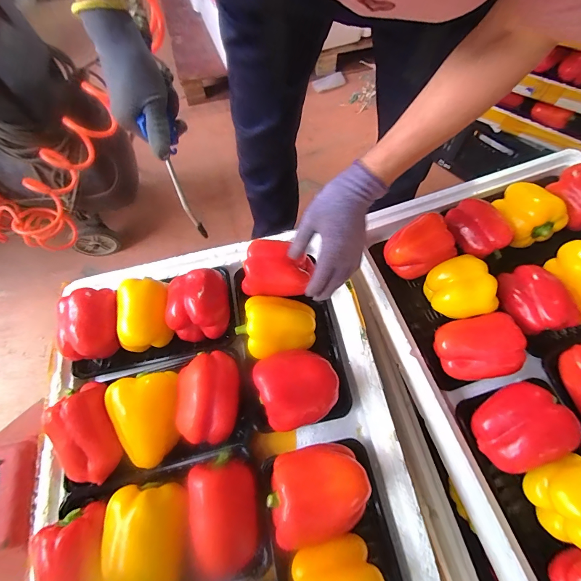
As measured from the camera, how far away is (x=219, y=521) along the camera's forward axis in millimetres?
367

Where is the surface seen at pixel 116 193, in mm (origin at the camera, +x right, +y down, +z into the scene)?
(-460, -259, 855)

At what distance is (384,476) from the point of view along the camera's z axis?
403 millimetres

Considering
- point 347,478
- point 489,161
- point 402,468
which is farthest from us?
point 489,161

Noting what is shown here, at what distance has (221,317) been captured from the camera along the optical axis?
45.9 cm

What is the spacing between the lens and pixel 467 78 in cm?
31.4

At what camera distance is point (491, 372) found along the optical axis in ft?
1.40

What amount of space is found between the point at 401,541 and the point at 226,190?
105.5 cm

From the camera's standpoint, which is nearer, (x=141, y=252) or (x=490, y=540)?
(x=490, y=540)

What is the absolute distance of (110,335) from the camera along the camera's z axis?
0.47 meters

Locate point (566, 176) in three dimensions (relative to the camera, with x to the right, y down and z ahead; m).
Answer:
(0.435, -0.181, 0.509)

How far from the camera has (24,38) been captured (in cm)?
66.6

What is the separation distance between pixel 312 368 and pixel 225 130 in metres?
1.23

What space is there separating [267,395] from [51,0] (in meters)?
2.26

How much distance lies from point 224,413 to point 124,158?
0.72 m

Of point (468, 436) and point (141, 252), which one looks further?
point (141, 252)

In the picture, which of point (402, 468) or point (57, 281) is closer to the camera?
point (402, 468)

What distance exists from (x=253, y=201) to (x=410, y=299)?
1.484ft

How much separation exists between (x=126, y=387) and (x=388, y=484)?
1.097 feet

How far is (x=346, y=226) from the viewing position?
375mm

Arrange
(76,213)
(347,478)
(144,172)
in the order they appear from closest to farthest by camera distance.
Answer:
(347,478), (76,213), (144,172)

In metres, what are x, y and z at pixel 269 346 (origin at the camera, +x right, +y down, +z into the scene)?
(-0.028, 0.071, 0.426)

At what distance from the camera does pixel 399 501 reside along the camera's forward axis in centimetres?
39.0
